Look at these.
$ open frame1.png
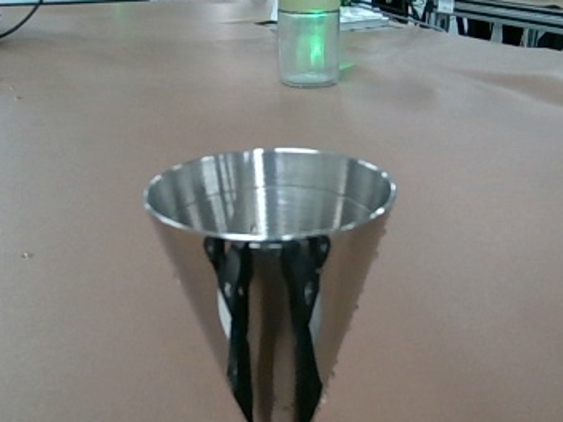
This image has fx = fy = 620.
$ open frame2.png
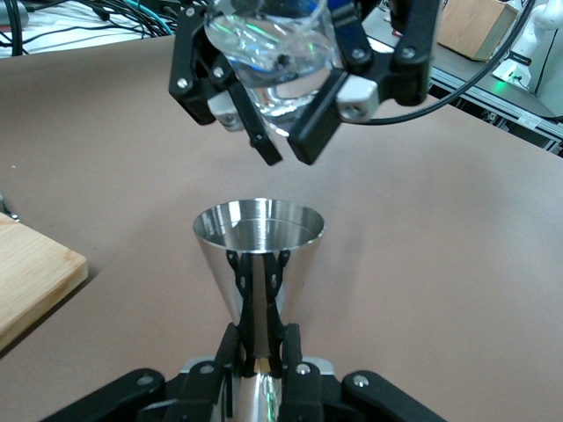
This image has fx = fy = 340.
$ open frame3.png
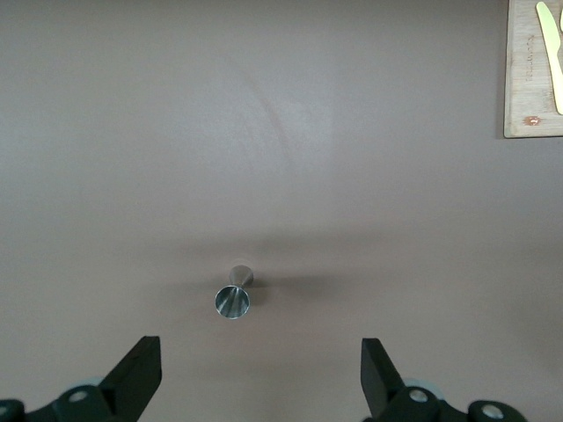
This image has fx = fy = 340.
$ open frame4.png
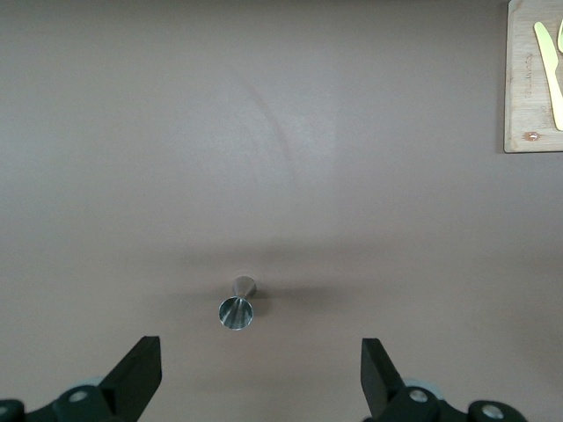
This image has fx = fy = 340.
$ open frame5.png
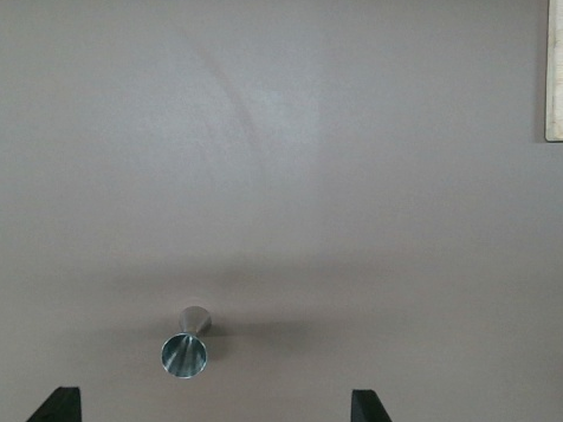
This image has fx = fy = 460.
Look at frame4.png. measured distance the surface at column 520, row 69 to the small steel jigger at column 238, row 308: 0.564 m
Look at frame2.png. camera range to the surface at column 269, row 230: 0.149 m
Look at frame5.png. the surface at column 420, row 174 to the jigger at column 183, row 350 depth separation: 0.108 m
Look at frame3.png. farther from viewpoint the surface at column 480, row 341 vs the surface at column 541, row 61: The surface at column 480, row 341
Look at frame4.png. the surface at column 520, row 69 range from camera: 0.528 m
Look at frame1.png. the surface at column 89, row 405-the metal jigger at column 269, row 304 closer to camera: The metal jigger at column 269, row 304
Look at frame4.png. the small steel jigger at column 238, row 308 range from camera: 0.481 m
